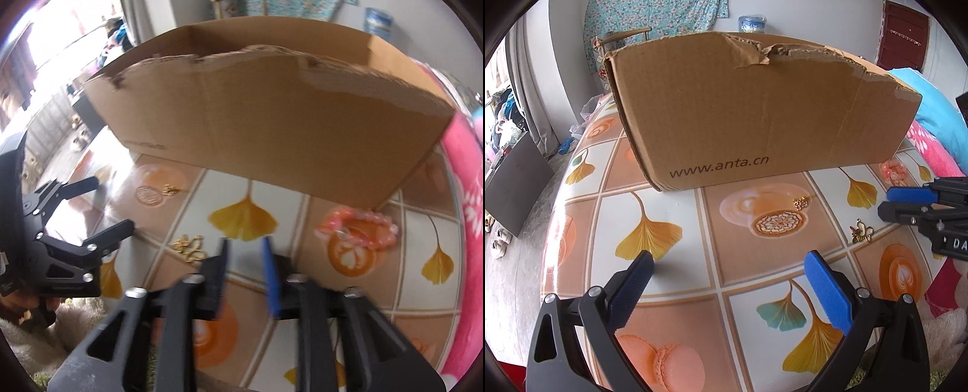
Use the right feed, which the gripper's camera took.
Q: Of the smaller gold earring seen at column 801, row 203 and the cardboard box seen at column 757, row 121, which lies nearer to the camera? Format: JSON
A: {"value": "cardboard box"}
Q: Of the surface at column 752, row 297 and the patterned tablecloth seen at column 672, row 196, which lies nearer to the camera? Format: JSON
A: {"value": "surface at column 752, row 297"}
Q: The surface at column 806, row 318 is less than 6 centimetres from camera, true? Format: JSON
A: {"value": false}
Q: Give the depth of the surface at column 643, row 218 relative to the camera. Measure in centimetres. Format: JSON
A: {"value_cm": 13.2}
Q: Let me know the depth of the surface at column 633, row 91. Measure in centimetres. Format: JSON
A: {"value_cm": 7.5}
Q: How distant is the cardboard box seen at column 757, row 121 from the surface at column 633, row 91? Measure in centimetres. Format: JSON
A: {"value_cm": 7.5}
